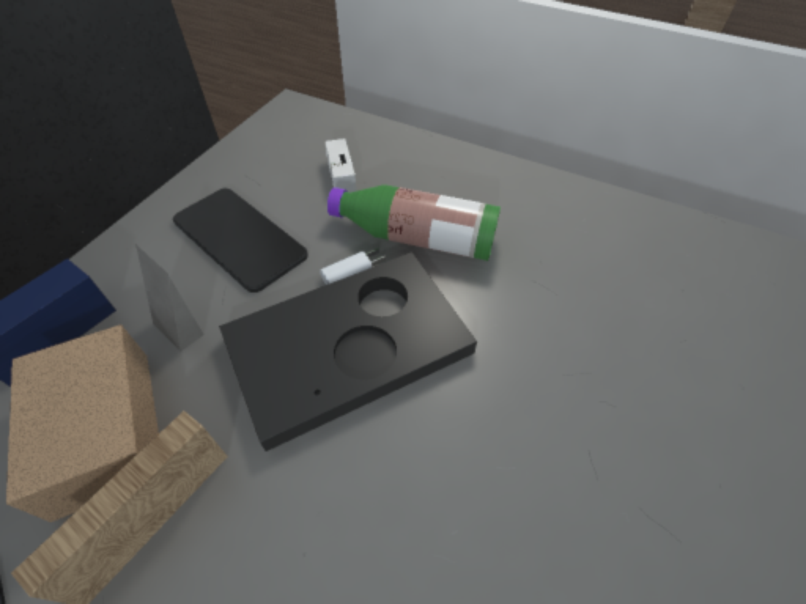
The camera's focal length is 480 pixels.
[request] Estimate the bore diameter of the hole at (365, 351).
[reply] about 5 centimetres
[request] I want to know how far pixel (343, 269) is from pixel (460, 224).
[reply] about 12 centimetres
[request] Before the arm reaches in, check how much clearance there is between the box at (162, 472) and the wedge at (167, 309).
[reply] about 10 centimetres
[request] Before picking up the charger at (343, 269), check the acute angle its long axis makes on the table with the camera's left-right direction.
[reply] about 32°
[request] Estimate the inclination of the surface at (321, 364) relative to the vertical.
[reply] about 90°
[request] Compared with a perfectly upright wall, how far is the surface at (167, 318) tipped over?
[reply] about 16°
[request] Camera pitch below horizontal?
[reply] about 53°
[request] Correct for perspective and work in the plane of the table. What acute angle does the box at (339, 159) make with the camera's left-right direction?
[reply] about 77°
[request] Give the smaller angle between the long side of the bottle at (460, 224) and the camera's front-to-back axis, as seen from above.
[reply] about 74°
